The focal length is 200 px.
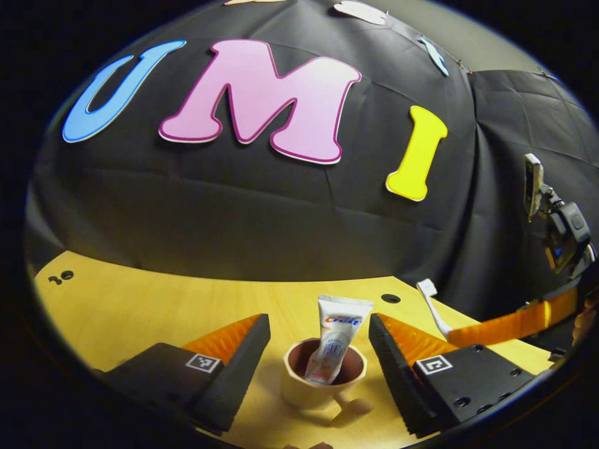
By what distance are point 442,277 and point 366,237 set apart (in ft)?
1.58

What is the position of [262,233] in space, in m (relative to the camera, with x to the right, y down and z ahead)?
(-0.075, 0.020, 0.395)

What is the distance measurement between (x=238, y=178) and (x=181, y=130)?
0.15 metres

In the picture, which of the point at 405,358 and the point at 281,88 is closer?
the point at 405,358

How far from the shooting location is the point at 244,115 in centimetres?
29.8

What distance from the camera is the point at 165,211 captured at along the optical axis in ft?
1.06

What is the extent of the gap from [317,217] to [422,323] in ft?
1.23

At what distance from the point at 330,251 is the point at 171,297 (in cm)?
36.9

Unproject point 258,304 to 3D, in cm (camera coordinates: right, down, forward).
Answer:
(-8.6, 17.9, 36.2)

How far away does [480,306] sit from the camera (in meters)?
0.48

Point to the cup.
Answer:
[322,391]

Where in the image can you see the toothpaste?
[338,337]

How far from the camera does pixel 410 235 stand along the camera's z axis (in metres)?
0.51

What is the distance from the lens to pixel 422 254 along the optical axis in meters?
0.56

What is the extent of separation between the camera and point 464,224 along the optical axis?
1.897 feet

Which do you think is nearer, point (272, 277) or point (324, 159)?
point (324, 159)

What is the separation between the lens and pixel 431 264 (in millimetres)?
593

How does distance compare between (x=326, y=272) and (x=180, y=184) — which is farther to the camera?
(x=326, y=272)

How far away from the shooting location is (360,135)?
0.38m
